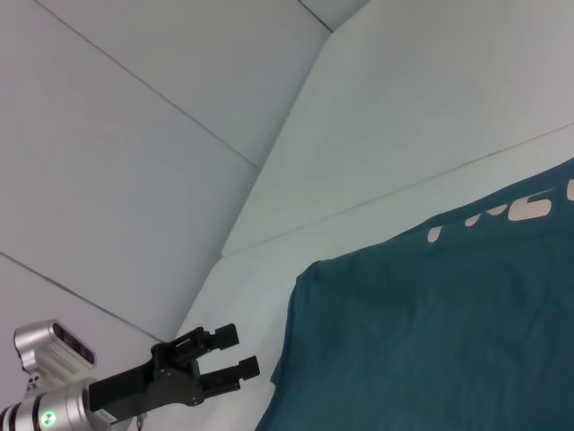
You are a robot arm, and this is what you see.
Query: What's the distance from my viewpoint to the point at (367, 314)? Give it in centimetres.
Result: 49.3 centimeters.
Query: How far away from the viewer does the point at (172, 166) sit? Give it in centimetres.
Result: 98.8 centimeters.
Query: Depth to the point at (553, 74), please. Give it in centimetres.
Result: 48.4 centimeters.
Query: How far off is the point at (518, 103) from whoever took this picture? Give it in centimetres.
Result: 50.0 centimeters.
